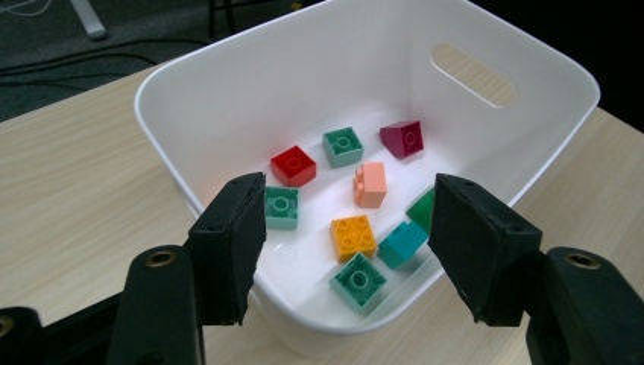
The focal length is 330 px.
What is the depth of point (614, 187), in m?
0.366
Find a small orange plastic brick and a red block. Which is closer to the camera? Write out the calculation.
Small orange plastic brick: pixel (351, 234), depth ~ 28.1 cm
Red block: pixel (292, 163), depth ~ 31.5 cm
Depths: 28.1 < 31.5
Answer: small orange plastic brick
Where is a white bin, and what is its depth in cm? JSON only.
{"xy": [331, 69], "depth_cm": 29.7}
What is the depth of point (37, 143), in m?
0.325
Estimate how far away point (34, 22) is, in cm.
142.9
